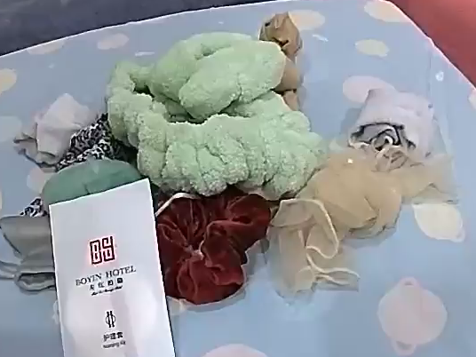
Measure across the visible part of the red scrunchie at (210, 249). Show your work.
Real size ≈ 5.8 cm
Edge pixels: (159, 254), (256, 243)
Size in pixels = √((256 - 159)² + (254 - 243)²) = 98 px
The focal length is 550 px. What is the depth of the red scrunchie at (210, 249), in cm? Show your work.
Depth = focal length · real size / size in pixels = 550 · 5.8 / 98 = 32.6 cm
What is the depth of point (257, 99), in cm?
35.0
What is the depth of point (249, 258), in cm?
34.4
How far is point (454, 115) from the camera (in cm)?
42.9
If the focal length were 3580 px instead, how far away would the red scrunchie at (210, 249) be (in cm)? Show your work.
Depth = focal length · real size / size in pixels = 3580 · 5.8 / 98 = 211.9 cm
